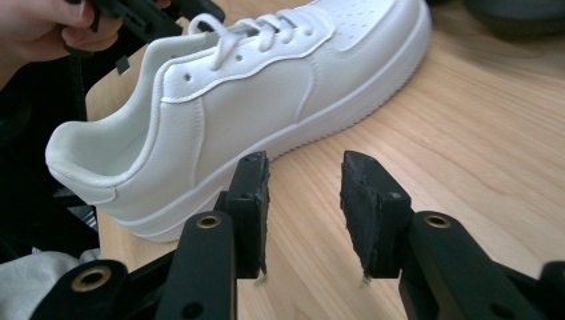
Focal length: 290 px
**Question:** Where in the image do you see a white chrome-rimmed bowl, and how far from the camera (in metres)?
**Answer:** not in the image

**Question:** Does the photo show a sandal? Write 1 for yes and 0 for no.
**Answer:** 0

**Question:** Give the pixel coordinates of a sneaker.
**Answer:** <253, 87>

